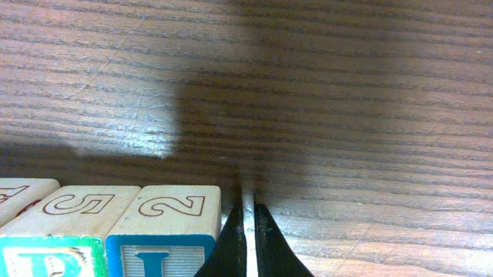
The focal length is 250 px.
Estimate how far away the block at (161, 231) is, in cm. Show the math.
Real size ≈ 3.0 cm
Edge pixels: (110, 231), (218, 231)
Size in the image = 218 - 110 = 108 px
Distance from the camera = focal length * real size / size in the image = 250 * 3.0 / 108 = 6.9 cm
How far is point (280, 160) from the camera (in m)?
0.095
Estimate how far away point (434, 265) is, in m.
0.111
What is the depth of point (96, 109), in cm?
8.7
